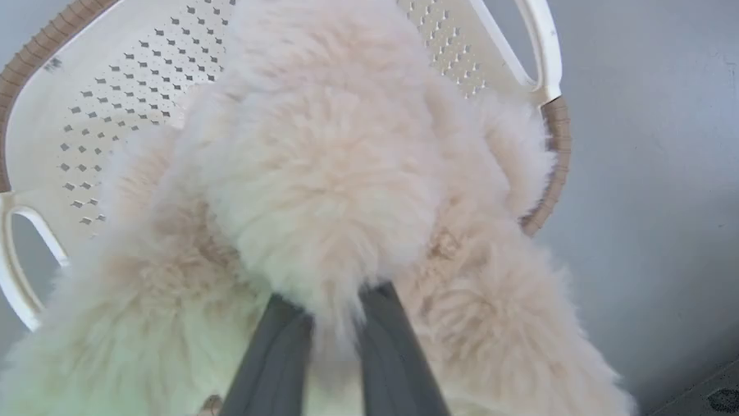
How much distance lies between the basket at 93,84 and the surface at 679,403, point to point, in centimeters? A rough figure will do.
54 centimeters

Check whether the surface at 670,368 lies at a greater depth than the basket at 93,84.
Yes

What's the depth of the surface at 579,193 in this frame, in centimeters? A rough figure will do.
37 centimeters

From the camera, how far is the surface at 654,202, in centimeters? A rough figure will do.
37 centimeters

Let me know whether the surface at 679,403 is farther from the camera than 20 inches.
No

